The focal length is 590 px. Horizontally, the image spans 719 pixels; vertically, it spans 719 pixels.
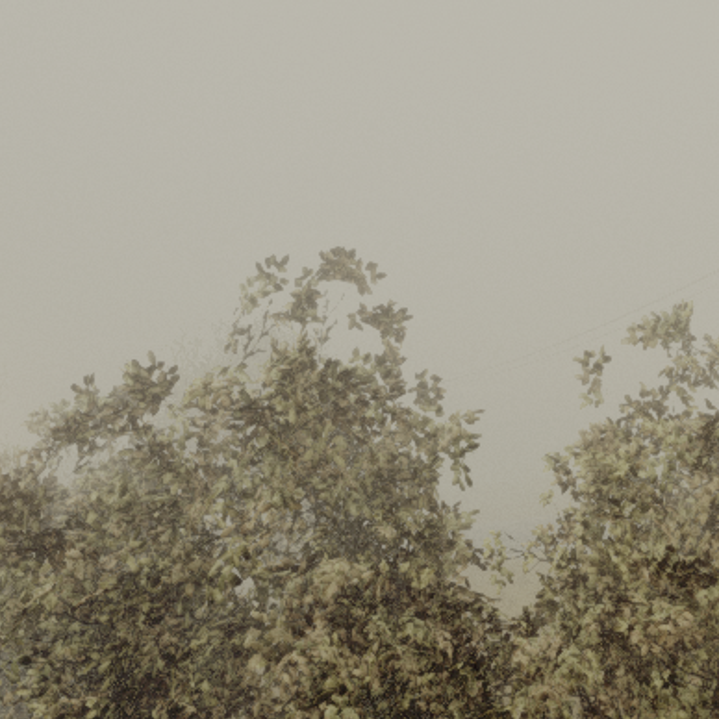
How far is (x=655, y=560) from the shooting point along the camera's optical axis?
4.67 meters

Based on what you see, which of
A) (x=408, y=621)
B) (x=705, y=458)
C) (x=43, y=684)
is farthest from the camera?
(x=43, y=684)

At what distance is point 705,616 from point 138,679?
18.1ft

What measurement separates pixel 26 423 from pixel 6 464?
420 centimetres

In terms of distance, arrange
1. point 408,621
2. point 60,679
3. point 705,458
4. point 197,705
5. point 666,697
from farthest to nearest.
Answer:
point 197,705 > point 60,679 > point 408,621 > point 705,458 > point 666,697

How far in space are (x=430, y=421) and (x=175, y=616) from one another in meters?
3.24

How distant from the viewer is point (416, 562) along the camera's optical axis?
610cm

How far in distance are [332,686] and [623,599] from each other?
2.58 m

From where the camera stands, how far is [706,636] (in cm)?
498

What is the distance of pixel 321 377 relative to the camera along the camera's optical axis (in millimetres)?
6392

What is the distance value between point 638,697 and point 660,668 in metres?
0.32

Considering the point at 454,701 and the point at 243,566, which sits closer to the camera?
the point at 454,701

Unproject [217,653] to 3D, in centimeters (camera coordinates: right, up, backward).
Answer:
(-164, -357, -800)

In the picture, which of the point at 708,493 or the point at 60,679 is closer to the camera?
the point at 708,493

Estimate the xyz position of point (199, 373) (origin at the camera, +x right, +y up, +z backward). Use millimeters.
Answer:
(-7756, -598, -31713)

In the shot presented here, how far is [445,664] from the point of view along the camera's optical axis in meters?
5.41

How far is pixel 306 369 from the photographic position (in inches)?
267

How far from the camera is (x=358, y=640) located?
19.7 ft

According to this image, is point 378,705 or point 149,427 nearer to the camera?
point 378,705
